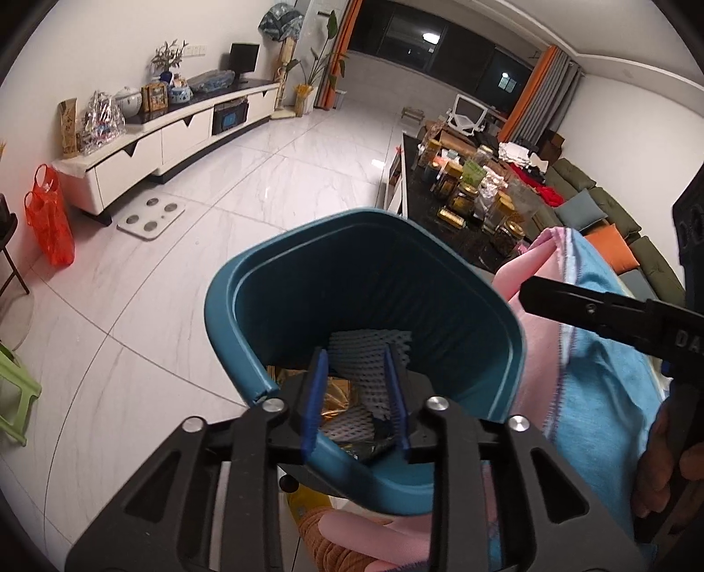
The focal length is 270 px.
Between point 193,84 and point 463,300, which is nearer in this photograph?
point 463,300

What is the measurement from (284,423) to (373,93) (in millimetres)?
4691

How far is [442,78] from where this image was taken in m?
3.26

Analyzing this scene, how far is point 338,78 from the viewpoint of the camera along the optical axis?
261.7cm

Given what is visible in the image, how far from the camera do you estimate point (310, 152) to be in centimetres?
187.8

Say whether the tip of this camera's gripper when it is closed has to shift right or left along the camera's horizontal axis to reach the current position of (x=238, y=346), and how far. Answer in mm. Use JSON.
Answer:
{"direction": "left", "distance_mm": 53}

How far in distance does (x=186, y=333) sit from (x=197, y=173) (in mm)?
1069

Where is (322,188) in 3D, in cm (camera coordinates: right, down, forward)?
(-18.2, -55.2, 153.6)

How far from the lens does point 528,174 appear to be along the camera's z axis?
2.07m

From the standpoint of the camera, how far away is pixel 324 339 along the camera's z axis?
0.30m

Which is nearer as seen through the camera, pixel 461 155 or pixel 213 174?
pixel 213 174

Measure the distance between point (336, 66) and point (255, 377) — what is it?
349.5 cm

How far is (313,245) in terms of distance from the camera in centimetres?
20.6

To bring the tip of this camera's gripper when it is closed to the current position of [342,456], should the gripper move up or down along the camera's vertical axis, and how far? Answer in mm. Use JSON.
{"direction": "down", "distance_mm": 38}

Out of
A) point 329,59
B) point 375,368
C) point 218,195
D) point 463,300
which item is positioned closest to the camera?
point 463,300

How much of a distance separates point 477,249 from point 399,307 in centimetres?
62.7

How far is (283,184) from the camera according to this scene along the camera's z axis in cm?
144.5

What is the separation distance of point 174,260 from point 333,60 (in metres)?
2.92

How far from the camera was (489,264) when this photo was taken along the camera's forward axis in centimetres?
73.6

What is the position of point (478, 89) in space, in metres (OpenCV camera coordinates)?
(2.041, -3.113, 3.220)

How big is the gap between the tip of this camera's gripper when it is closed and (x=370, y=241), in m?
0.13

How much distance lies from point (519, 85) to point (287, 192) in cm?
438.8

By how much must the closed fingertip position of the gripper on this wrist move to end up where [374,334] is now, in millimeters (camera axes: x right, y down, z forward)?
(22, 20, 141)

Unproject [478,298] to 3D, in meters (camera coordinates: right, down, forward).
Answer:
(0.104, 0.015, 0.207)

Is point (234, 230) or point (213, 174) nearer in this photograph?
point (234, 230)

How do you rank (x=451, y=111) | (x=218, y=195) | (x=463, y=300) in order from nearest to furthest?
(x=463, y=300) → (x=218, y=195) → (x=451, y=111)

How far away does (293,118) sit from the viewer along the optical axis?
241.4 cm
